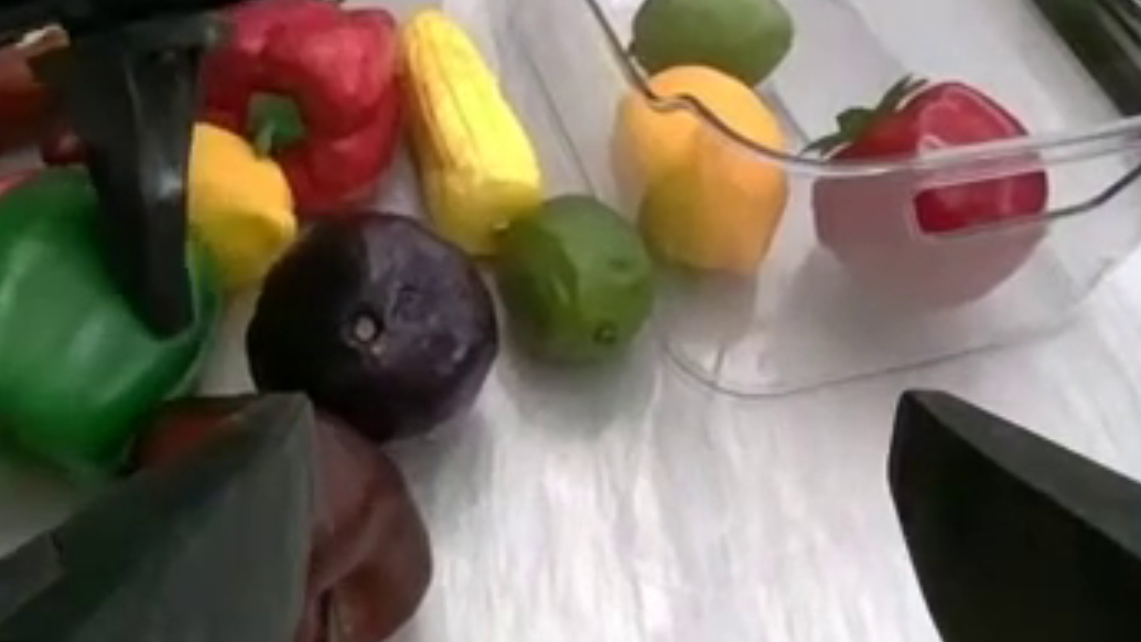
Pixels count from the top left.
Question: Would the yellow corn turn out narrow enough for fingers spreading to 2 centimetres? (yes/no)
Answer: No.

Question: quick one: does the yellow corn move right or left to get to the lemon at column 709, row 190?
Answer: Right.

